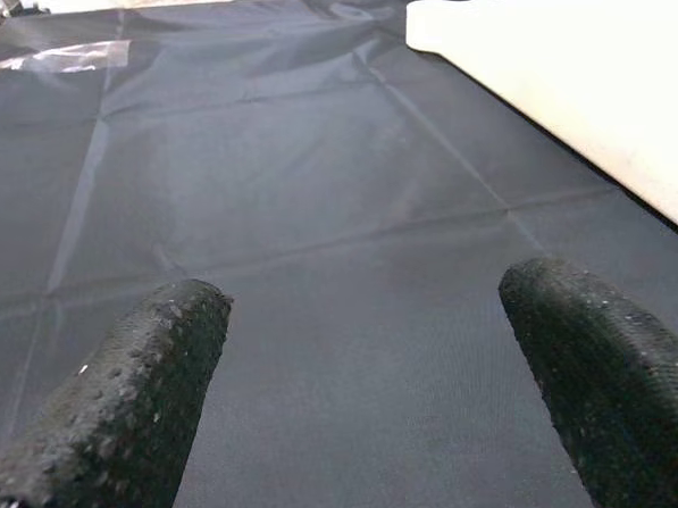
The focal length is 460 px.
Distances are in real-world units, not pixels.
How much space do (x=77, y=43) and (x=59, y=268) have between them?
1.333 feet

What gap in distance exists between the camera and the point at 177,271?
24.1 cm

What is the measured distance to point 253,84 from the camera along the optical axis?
0.430 m

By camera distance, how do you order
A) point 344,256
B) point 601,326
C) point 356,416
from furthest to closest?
point 344,256
point 356,416
point 601,326

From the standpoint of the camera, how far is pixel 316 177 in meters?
0.305

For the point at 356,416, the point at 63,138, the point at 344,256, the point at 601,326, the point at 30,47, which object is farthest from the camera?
the point at 30,47

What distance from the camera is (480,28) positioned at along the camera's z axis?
16.41 inches

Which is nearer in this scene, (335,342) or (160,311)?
(160,311)

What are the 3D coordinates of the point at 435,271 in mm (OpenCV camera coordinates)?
(49, 9, 234)

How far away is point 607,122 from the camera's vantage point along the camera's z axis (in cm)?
30.0

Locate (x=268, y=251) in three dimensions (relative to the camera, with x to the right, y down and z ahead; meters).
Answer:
(-0.039, -0.001, 0.250)

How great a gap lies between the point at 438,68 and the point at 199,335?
443 millimetres

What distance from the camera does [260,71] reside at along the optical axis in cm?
45.5

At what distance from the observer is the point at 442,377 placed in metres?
0.186

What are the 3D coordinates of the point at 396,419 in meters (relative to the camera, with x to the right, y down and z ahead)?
(0.022, 0.063, 0.173)

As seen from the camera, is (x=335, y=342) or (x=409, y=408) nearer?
(x=409, y=408)

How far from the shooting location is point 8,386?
0.189 metres

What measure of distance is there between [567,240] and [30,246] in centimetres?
30.0

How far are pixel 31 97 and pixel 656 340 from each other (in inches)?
19.66

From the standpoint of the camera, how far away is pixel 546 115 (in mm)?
344

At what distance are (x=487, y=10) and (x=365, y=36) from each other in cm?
16.4

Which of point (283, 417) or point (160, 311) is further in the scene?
point (283, 417)

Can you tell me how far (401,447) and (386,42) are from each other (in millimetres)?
471
